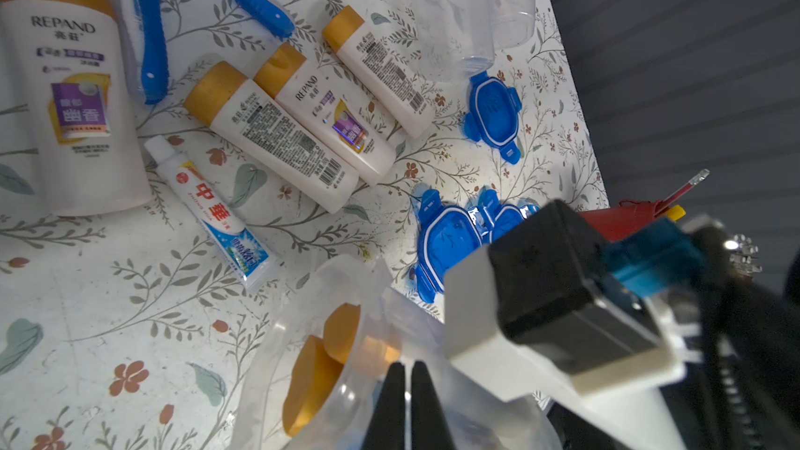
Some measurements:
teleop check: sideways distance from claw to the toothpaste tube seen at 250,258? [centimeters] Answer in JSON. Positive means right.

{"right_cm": -10.0}

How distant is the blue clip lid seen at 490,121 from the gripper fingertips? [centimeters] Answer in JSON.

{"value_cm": 34.5}

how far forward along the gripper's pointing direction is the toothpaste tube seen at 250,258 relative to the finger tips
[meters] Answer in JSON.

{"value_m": 0.105}

